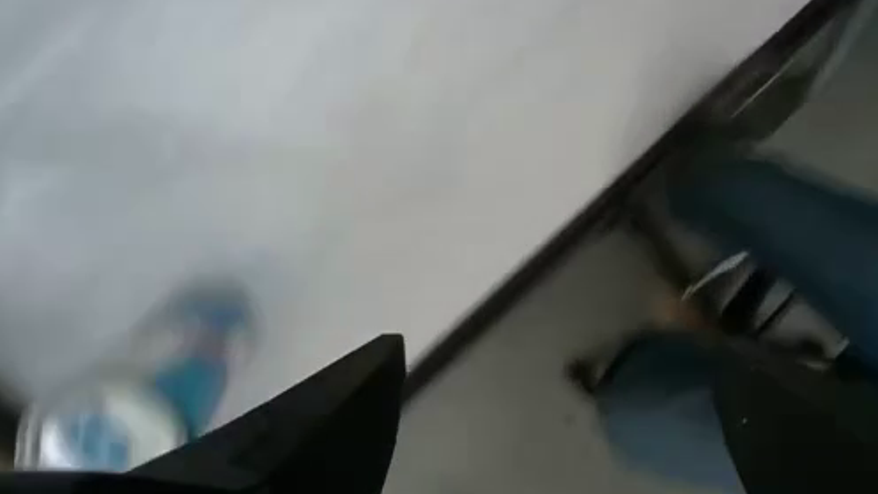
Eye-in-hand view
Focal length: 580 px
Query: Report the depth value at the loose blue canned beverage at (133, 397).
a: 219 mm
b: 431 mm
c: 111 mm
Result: a: 219 mm
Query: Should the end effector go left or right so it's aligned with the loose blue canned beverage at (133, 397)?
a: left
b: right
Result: a: left
